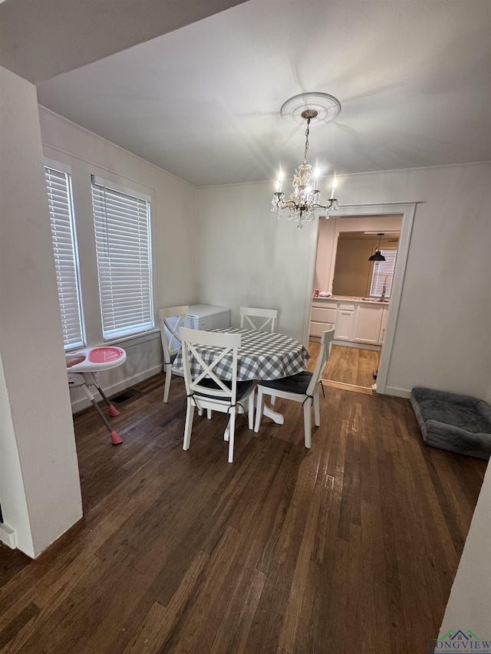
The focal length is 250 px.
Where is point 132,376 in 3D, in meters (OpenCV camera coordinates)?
(-1.37, 0.59, 3.07)

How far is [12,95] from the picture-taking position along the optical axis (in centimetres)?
96

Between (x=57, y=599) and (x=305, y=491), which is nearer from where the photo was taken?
(x=57, y=599)

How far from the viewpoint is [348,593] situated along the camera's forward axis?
1.17m

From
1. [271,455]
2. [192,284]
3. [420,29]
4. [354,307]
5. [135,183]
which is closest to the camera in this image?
[420,29]

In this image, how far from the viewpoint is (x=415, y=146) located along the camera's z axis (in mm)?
2213

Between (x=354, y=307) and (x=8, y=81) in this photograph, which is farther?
(x=354, y=307)

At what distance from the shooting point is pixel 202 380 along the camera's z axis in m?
2.12

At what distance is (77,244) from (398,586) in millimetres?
3187

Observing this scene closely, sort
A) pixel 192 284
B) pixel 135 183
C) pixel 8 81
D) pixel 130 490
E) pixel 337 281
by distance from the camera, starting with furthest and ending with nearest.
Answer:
1. pixel 337 281
2. pixel 192 284
3. pixel 135 183
4. pixel 130 490
5. pixel 8 81

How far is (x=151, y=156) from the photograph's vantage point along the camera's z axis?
8.79 ft

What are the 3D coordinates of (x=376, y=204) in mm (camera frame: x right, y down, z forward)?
(1484, -1392, 2887)

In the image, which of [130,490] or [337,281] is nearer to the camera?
[130,490]

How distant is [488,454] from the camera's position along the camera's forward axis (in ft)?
6.64

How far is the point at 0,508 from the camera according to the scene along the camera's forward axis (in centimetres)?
132

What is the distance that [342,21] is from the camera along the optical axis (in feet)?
3.72

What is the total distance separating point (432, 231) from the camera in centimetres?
271

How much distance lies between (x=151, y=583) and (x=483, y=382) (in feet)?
11.2

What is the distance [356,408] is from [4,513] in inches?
114

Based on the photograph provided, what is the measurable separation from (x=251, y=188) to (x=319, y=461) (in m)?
3.27

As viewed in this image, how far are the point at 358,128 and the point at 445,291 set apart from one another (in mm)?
1899

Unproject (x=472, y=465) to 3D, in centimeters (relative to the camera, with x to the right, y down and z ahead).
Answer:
(179, 110, 201)

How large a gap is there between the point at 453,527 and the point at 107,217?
3646 mm
